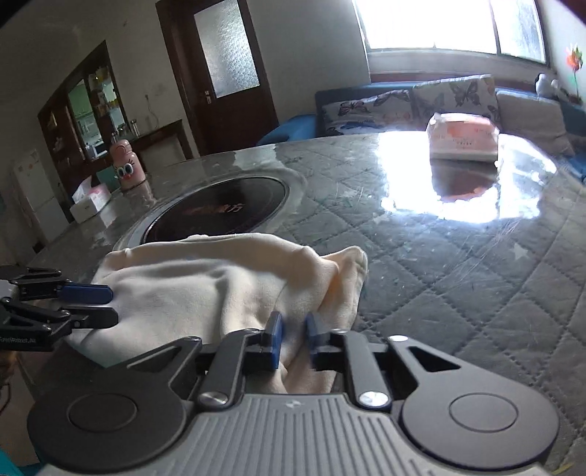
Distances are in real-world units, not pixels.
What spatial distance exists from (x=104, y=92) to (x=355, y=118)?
9.760 feet

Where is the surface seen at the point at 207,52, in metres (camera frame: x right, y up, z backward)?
(-0.823, 1.946, -1.997)

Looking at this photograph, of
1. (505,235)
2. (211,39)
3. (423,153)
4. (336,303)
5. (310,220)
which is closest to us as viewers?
(336,303)

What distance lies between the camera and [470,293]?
0.532 ft

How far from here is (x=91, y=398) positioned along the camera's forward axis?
0.05m

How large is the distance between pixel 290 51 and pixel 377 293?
2125mm

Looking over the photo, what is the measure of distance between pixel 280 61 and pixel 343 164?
1.86 metres

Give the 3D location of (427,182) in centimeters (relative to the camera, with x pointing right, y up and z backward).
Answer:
(17.4, 9.2, -31.1)

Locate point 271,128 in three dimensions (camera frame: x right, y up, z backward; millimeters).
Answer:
(-175, 1039, -2077)

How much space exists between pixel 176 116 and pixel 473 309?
107.81 inches

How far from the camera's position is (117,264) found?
276mm

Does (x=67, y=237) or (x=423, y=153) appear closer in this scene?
(x=423, y=153)

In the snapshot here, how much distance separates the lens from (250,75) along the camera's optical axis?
6.834 feet

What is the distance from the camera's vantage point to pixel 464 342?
0.442ft

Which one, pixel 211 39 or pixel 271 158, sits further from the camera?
pixel 211 39

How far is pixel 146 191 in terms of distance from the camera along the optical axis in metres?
0.61

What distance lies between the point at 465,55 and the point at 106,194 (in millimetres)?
2830

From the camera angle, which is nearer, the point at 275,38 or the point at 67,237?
the point at 67,237

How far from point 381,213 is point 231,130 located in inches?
96.62

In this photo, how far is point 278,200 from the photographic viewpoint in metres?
0.36

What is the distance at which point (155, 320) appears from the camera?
0.18 meters

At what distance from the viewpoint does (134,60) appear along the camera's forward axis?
72.58 inches

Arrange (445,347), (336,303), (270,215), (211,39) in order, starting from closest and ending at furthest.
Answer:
(445,347)
(336,303)
(270,215)
(211,39)
